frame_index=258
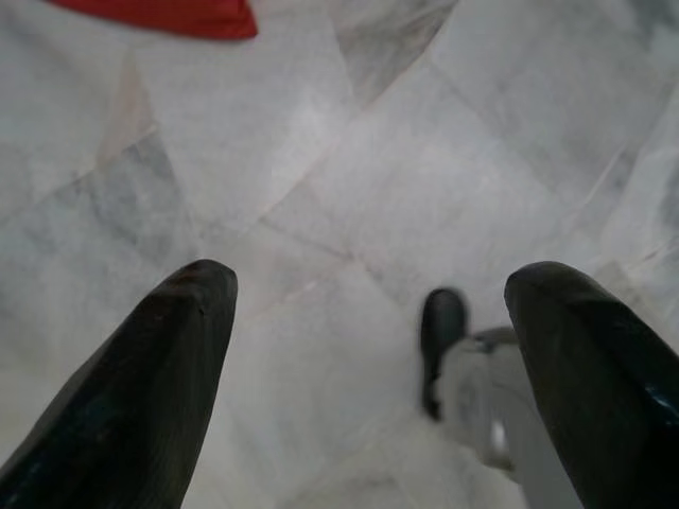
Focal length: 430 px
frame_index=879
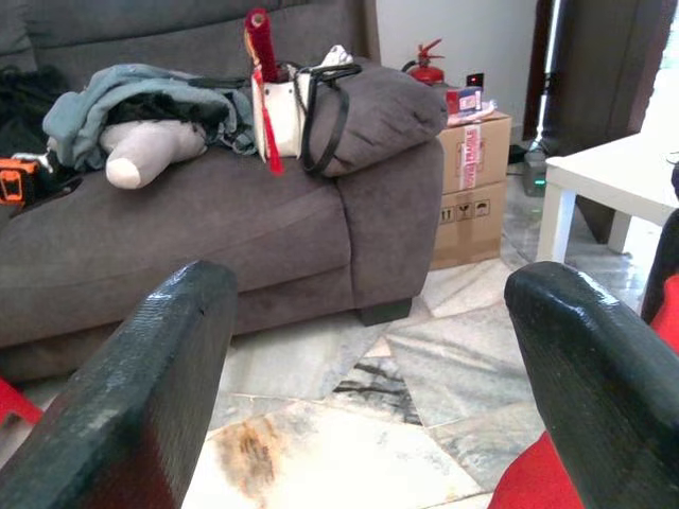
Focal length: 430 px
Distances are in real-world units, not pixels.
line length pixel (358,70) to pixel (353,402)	753 mm
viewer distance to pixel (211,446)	855 mm
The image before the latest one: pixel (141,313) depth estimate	71 mm
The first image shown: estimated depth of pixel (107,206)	644 mm
